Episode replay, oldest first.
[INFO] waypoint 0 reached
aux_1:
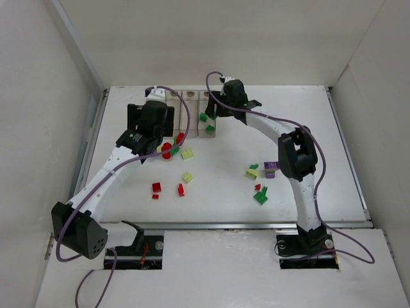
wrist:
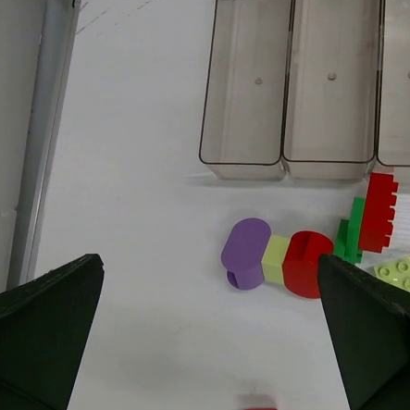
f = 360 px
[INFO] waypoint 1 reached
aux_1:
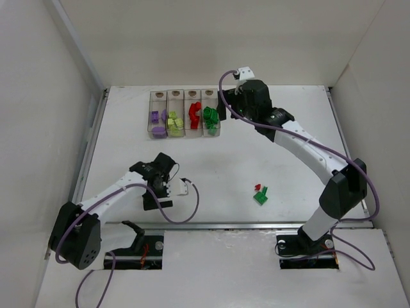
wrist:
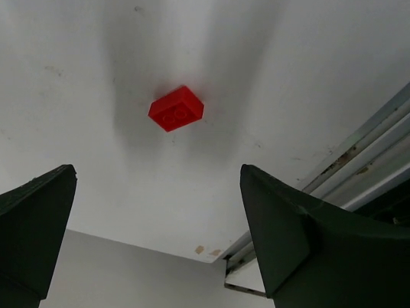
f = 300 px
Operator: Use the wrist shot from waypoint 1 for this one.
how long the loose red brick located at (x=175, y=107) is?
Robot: 26 mm or so.
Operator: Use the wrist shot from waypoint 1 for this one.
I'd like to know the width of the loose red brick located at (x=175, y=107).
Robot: I'd estimate 18 mm.
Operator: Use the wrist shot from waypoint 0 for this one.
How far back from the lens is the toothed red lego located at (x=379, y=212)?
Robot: Roughly 295 mm.
